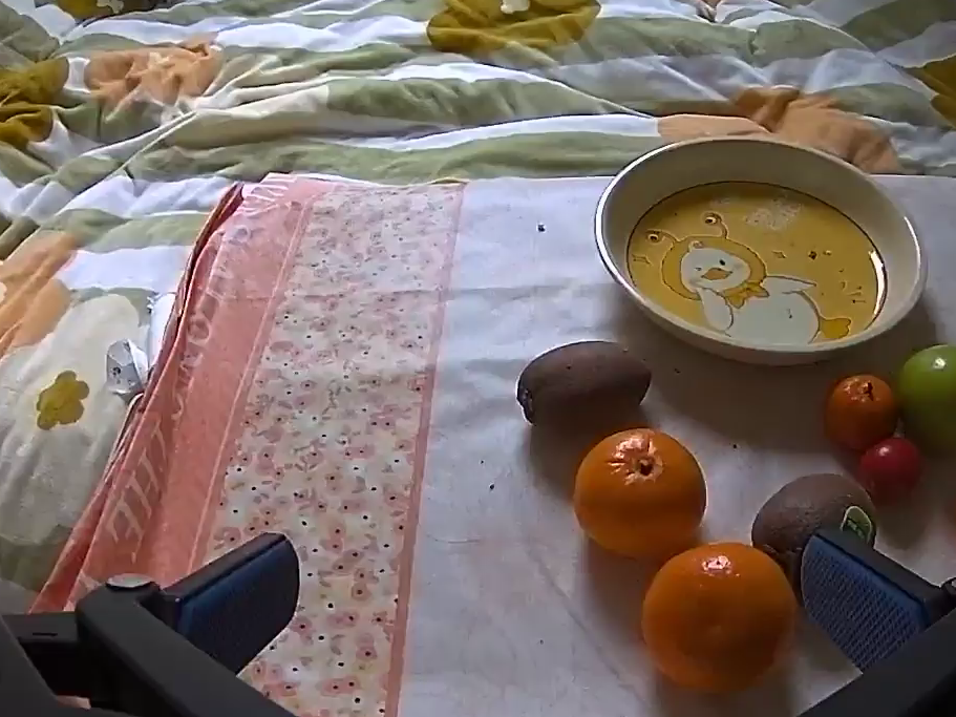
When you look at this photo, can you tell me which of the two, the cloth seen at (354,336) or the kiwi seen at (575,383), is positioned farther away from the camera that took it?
That's the cloth.
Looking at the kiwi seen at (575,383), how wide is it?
1.6 inches wide.
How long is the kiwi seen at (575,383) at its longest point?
close to 2.5 inches
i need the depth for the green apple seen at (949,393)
It's 13.6 inches away.
